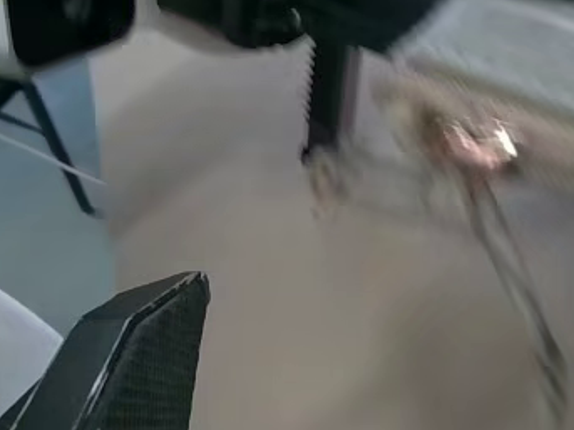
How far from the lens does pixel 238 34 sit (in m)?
0.14

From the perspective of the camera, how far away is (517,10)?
0.11m

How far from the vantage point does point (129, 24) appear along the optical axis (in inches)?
5.38

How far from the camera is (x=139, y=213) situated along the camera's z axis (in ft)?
0.80

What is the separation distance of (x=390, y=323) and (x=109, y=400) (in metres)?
0.09

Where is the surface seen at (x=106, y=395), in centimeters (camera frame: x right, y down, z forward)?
(-1.8, 1.8, 6.7)

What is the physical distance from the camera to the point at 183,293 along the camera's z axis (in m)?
0.09

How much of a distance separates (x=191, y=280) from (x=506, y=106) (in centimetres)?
5.3

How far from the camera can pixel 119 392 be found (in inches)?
2.73

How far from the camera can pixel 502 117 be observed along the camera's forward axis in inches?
3.81

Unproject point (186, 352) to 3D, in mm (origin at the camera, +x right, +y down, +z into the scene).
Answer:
(-14, 19, 93)

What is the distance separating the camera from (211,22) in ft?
0.48

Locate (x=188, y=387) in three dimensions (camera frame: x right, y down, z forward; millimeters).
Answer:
(-14, 24, 93)

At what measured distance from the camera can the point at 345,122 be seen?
0.18m
